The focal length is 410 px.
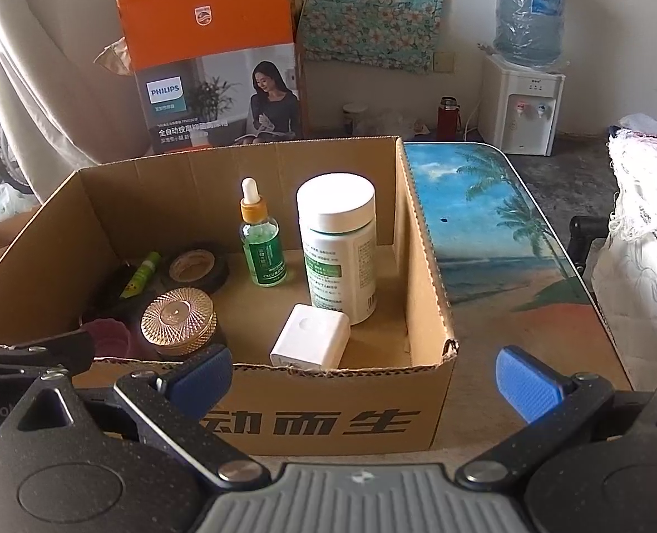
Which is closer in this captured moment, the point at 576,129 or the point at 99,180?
the point at 99,180

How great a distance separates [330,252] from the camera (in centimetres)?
28.5

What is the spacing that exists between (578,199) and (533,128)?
356 millimetres

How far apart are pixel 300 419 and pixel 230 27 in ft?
3.321

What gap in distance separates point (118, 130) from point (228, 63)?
2.152 ft

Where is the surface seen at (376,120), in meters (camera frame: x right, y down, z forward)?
(0.193, -0.598, 1.639)

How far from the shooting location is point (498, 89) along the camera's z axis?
139.3 centimetres

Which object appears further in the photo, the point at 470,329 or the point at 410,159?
the point at 410,159

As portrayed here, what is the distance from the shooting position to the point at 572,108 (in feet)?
5.104

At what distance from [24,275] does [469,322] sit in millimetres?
381

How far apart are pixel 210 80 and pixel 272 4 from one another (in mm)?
266

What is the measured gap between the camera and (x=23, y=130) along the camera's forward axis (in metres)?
1.124

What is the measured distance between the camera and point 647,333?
43.2 cm

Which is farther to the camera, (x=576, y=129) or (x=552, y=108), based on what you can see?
(x=576, y=129)

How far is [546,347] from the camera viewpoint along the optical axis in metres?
0.304

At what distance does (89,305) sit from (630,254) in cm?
67.0

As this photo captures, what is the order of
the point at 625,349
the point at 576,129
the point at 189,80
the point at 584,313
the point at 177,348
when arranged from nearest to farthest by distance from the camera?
the point at 177,348
the point at 584,313
the point at 625,349
the point at 189,80
the point at 576,129

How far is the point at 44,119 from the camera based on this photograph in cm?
111.4

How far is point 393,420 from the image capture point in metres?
0.207

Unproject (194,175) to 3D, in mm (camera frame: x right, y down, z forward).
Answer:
(-126, -84, 372)

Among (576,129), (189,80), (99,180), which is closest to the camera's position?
(99,180)

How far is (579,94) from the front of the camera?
1.506m

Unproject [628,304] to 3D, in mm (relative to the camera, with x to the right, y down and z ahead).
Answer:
(424, 58, 482)
